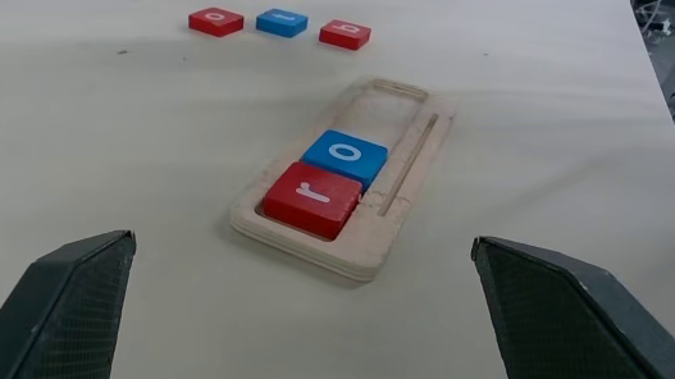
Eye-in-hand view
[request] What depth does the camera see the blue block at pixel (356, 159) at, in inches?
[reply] 9.5
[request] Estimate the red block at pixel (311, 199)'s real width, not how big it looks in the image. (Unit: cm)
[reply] 3.5
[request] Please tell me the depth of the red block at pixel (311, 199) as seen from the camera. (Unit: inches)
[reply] 8.4
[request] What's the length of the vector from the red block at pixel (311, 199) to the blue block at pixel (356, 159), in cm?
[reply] 4.2
